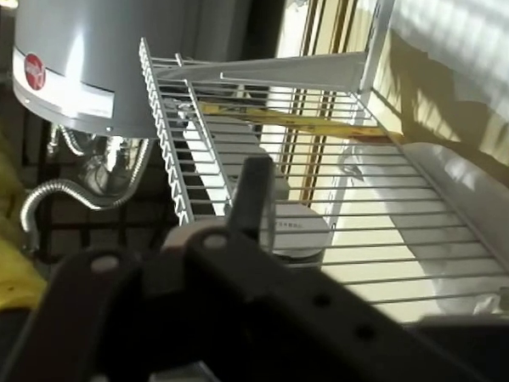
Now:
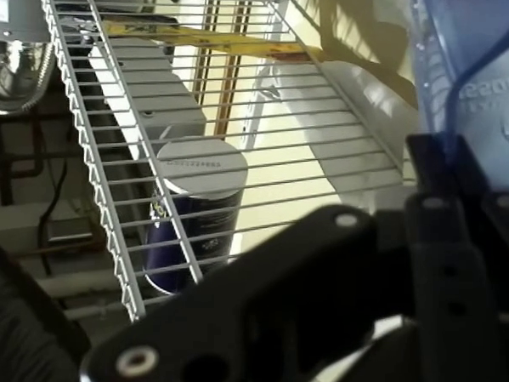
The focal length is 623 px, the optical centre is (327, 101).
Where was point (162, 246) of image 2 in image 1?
hidden
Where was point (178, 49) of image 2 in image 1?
[266, 128]
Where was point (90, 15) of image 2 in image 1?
[188, 97]
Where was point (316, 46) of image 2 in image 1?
[397, 131]
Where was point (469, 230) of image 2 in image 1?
on the gripper
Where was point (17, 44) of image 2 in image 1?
[116, 141]
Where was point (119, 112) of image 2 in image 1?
[209, 175]
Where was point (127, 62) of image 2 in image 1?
[218, 135]
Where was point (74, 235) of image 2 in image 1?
hidden
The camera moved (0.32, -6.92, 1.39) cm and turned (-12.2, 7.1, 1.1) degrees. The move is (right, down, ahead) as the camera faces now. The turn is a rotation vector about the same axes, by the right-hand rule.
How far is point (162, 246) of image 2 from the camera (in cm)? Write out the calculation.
Match in image 1: hidden, so can't triangulate
Estimated depth ≈ 50.3 cm
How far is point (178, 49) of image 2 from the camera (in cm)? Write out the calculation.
Match in image 1: (266, 128)
Lens distortion: small
With the camera's turn undone = (266, 128) rotated by (12.2, -7.1, -1.1) degrees = (184, -5)
Parallax in y = -5 − 49 = -54 px
Pixels from centre = -5 − 101 = -106 px
Depth = (focal length × move down − pixels from centre × move ahead) / parallax = (623 × (-6.92) − (-106) × 1.39) / (-54) = (-4311.16 − (-147.34)) / (-54) = -4163.82 / (-54) = 77.1 cm
